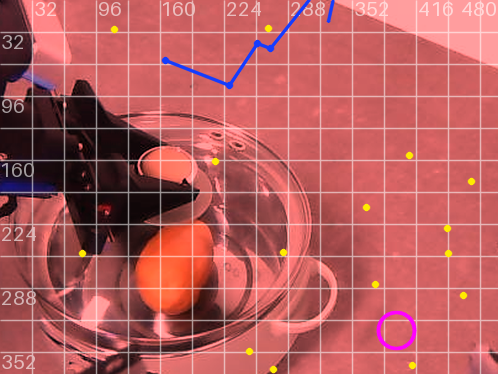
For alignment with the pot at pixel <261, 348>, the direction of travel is left.
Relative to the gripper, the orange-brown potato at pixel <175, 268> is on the left.
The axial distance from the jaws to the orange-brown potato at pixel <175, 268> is 0.34 m.
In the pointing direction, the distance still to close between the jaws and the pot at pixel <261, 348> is 0.29 m.
